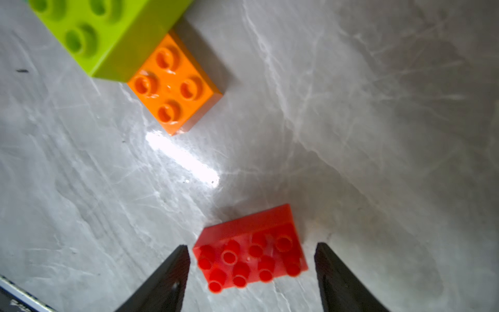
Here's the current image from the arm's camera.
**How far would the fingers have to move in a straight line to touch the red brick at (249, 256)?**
0.2 centimetres

